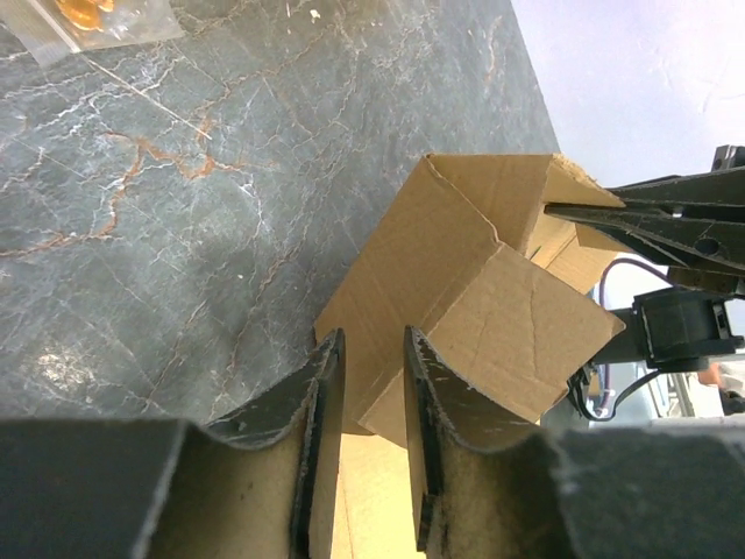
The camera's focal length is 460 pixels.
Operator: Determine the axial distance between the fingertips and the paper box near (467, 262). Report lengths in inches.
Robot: 0.9
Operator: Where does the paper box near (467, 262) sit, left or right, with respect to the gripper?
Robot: right
